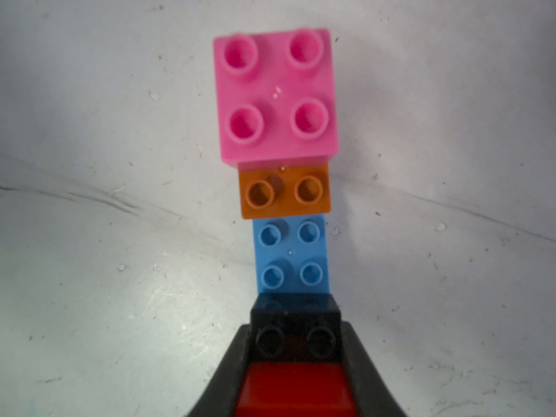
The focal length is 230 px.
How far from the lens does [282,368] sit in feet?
0.25

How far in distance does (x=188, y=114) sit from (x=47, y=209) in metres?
0.08

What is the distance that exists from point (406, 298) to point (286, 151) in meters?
0.10

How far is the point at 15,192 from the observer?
0.13 metres

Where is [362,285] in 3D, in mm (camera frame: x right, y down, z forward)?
(43, 36, 117)

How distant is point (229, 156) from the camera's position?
0.212 ft

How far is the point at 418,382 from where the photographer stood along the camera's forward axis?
11.7 cm

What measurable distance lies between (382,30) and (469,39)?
43 millimetres

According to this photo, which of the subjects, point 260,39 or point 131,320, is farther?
point 131,320

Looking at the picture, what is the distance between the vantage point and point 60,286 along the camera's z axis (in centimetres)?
12.6

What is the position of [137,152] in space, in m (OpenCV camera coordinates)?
(-0.070, -0.026, 0.121)

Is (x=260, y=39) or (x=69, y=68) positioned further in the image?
(x=69, y=68)

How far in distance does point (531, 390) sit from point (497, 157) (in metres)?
0.11

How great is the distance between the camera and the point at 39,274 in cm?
12.6

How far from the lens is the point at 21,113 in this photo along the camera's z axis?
0.406 feet

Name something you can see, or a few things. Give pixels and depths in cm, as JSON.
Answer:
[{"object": "red brick", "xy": [295, 390], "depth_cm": 6.7}, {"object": "black brick", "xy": [295, 317], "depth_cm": 8.0}, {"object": "blue brick", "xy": [291, 256], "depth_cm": 9.8}]

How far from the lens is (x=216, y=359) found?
123 millimetres
